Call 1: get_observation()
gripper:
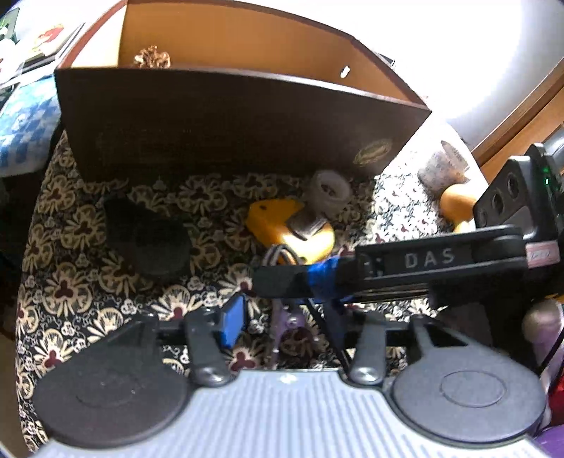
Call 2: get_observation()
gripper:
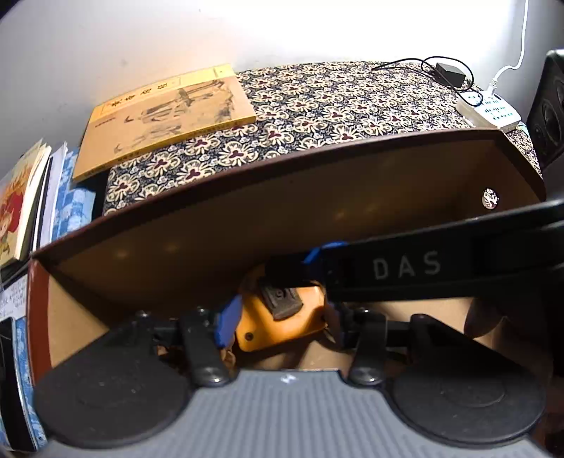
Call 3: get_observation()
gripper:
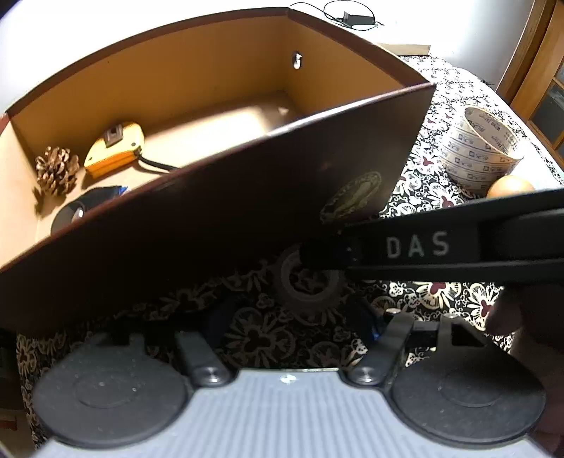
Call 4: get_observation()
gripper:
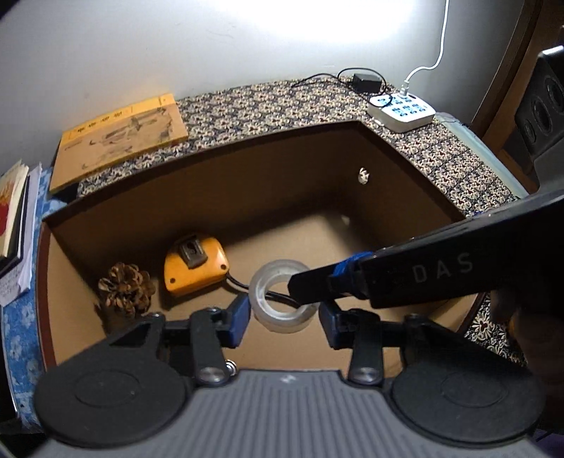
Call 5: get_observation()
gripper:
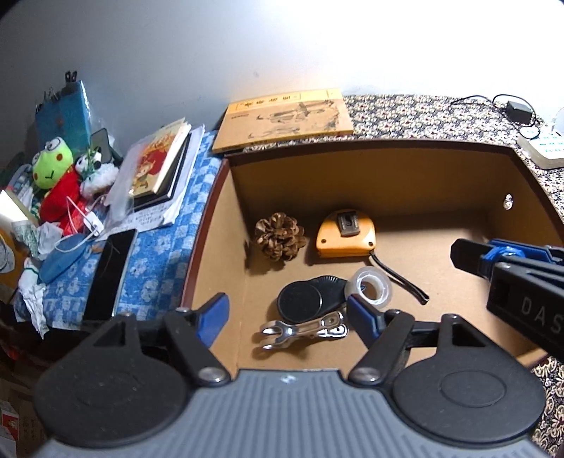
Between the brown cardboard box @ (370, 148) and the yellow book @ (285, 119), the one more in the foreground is the brown cardboard box.
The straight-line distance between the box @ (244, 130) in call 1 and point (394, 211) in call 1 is 19.6 centimeters.
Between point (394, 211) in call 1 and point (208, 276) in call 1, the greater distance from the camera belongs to point (394, 211) in call 1.
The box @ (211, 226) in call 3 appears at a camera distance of 9.7 centimeters.
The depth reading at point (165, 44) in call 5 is 40.0 centimeters.
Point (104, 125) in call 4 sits 35.9 centimeters from the camera.
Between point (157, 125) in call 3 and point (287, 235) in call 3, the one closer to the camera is point (287, 235) in call 3.
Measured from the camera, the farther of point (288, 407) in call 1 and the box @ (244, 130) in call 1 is the box @ (244, 130) in call 1.
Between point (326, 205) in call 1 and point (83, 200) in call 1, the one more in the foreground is point (83, 200) in call 1.
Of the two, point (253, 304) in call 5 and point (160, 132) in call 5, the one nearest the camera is point (253, 304) in call 5.
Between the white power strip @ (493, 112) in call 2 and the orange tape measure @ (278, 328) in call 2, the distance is 48.0 centimeters.
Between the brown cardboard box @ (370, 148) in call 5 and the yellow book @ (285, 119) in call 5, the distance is 27.4 centimeters.
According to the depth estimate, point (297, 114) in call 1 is 16.5 centimeters from the camera.
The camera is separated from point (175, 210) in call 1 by 18.8 centimeters.
